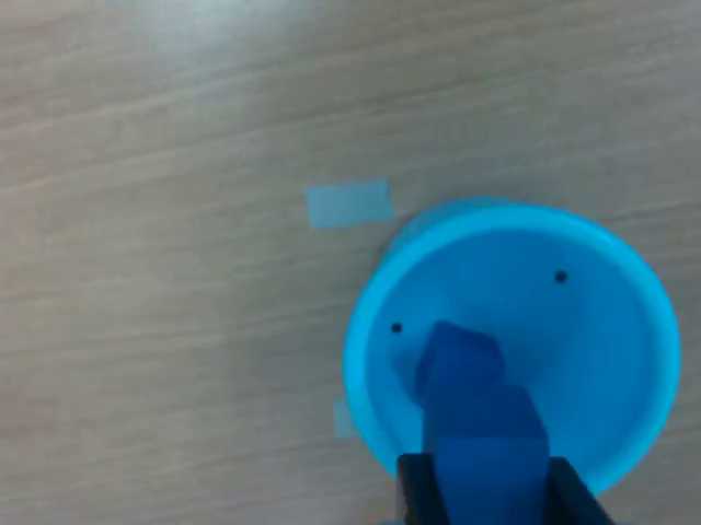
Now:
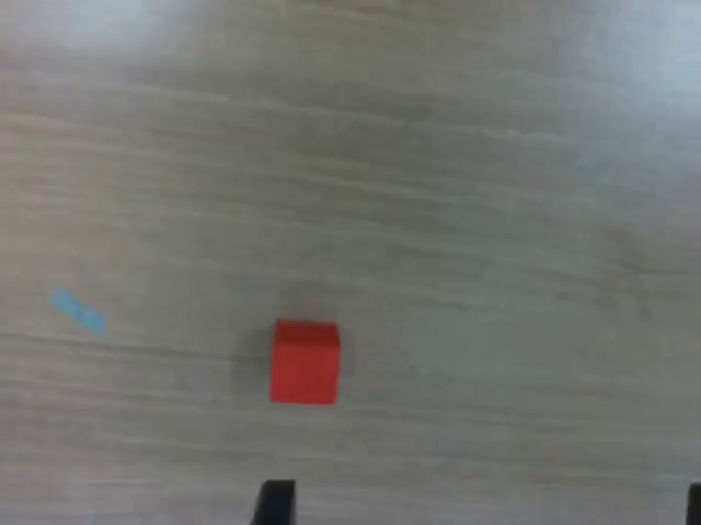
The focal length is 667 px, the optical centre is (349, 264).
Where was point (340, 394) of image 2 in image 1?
out of view
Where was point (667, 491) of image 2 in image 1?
out of view
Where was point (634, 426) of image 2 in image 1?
out of view
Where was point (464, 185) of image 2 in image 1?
out of view
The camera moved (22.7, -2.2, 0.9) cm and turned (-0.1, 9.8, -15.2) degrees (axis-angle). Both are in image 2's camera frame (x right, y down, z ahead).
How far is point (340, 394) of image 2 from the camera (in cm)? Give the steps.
In image 1: out of view, so can't triangulate
Depth by eye ~ 28.4 cm
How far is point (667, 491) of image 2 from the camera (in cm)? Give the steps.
In image 1: out of view, so can't triangulate
Depth by eye ~ 30.5 cm
